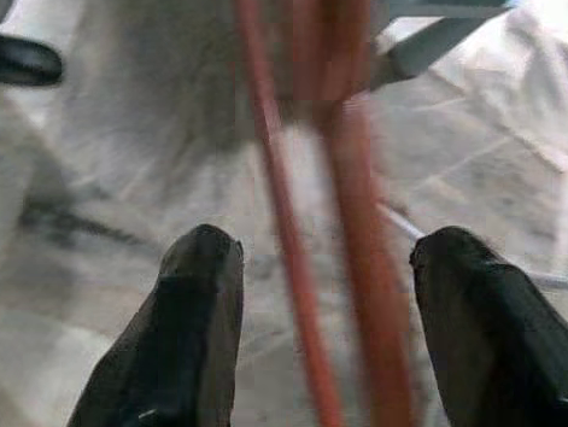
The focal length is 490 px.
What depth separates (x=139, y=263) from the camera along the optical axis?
79.0 cm

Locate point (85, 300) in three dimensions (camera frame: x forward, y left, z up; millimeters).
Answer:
(747, 303, -133)

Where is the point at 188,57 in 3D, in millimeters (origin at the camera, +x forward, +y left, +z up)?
(893, 171, 281)

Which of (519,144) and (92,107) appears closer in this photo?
(92,107)

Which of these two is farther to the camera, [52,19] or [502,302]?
[52,19]

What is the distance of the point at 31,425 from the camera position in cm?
70.2

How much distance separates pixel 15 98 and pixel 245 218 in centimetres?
40.4

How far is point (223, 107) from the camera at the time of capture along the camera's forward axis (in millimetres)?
906

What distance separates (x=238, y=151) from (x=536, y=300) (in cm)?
85.3

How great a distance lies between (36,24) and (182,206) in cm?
35.6

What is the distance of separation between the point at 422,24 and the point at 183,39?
54.2 centimetres

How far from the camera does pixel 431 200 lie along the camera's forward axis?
108.4 centimetres

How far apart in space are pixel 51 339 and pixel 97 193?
0.229 m

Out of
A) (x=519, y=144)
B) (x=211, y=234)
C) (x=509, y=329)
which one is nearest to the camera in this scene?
(x=509, y=329)

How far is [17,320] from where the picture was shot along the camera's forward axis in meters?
0.706

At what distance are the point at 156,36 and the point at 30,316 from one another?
1.663ft

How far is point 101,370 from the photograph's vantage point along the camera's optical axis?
0.062 m

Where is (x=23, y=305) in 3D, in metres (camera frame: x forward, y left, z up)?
(0.711, 0.377, -0.134)

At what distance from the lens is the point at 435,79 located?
113.1 centimetres

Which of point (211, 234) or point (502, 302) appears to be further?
point (211, 234)

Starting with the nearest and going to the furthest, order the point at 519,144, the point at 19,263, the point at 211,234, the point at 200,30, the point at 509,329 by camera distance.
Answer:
1. the point at 509,329
2. the point at 211,234
3. the point at 19,263
4. the point at 200,30
5. the point at 519,144

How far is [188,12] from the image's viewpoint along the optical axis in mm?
903

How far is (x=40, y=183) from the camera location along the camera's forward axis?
0.739 metres
